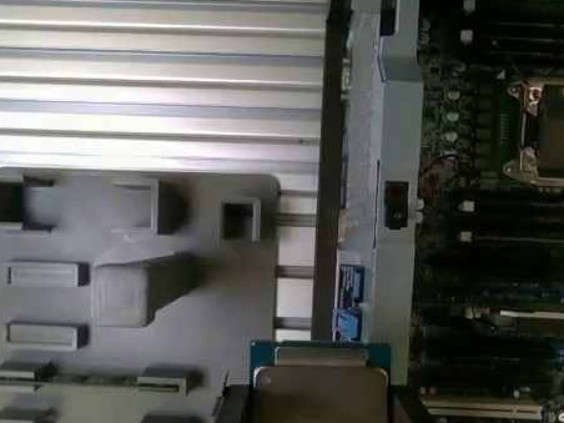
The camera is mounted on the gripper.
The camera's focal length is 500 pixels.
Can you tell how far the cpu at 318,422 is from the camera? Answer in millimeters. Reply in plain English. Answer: The cpu at 318,422 is at a depth of 152 millimetres.
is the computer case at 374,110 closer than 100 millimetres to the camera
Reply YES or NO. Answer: NO
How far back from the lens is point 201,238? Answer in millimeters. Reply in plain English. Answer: The estimated depth of point 201,238 from the camera is 369 millimetres.
